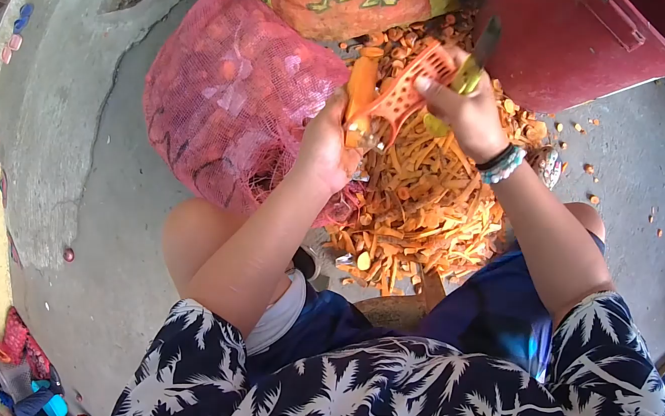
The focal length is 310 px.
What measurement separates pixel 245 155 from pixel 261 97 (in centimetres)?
14.6

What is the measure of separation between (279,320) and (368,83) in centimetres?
29.0

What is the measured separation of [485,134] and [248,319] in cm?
29.9

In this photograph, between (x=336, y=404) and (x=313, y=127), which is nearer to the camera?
(x=336, y=404)

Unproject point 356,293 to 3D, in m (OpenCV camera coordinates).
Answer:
(0.063, 0.226, 0.795)

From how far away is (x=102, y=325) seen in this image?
103.3 cm

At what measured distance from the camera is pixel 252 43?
0.593 m

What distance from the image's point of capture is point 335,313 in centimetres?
41.9

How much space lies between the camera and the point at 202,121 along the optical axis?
2.038 feet

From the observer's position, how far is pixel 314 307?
1.311ft

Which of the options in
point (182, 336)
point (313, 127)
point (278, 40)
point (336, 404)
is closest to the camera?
point (336, 404)

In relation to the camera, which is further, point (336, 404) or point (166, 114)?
point (166, 114)

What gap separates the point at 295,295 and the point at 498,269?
0.273 meters

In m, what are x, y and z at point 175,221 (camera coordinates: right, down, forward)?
(-0.191, 0.017, 0.340)

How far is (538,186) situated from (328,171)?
209mm

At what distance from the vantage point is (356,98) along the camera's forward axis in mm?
302

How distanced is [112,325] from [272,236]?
4.126 ft

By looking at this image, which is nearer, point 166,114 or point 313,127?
point 313,127

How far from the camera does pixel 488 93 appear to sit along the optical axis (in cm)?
25.0

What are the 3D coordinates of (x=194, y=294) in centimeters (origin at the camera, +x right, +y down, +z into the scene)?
(-14.6, 9.2, 29.5)

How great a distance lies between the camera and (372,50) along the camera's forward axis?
74.4cm

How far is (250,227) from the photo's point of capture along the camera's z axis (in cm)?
30.1

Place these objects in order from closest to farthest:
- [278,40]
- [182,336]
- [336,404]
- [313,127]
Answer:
1. [336,404]
2. [182,336]
3. [313,127]
4. [278,40]
